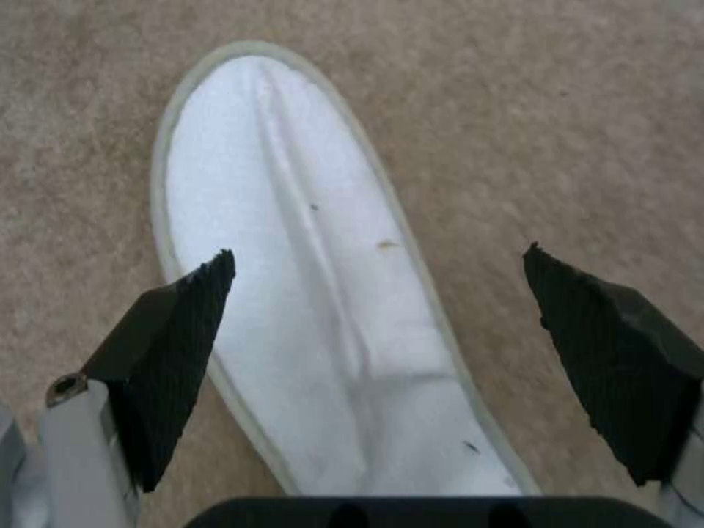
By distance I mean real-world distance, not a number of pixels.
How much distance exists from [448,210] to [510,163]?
4.7 cm

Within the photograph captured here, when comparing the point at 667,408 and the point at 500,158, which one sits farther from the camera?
the point at 500,158

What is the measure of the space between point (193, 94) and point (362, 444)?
163 millimetres

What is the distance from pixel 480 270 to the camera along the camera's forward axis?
0.199 meters

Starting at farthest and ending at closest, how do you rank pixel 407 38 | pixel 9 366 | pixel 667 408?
pixel 407 38 → pixel 9 366 → pixel 667 408

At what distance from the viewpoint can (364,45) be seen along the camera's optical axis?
0.679ft

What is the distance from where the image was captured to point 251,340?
0.181 meters

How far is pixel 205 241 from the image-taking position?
0.601ft

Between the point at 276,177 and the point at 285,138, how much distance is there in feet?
0.056

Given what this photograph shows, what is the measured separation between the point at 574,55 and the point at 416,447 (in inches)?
8.25

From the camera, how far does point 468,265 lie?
0.652 feet

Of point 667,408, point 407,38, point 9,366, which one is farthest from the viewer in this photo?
point 407,38

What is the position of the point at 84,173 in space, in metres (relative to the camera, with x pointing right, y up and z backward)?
(-0.139, 0.036, -0.184)

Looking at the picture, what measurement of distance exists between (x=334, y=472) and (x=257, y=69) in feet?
0.535

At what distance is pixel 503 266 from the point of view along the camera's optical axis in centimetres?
20.1

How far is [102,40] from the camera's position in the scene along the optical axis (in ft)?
0.603

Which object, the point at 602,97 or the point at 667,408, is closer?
the point at 667,408

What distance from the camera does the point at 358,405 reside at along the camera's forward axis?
0.591 feet

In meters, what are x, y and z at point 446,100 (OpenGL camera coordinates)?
(0.055, 0.073, -0.210)

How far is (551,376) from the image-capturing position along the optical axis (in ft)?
0.646

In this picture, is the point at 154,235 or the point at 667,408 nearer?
the point at 667,408

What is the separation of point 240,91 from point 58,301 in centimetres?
12.0

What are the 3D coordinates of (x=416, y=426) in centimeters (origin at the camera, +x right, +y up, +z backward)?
(3.2, -6.2, -18.2)
